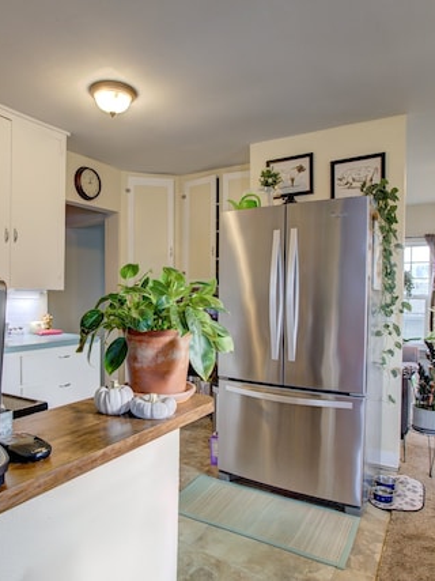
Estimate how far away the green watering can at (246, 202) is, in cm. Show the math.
Edge pixels: (229, 203), (260, 198)
True size ≈ 21.5 cm
Size in the image = √((260 − 229)² + (203 − 198)²) = 31 px
Focal length ≈ 420 px
Distance from the camera = focal length × true size / size in the image = 420 × 21.5 / 31 = 291.3 cm
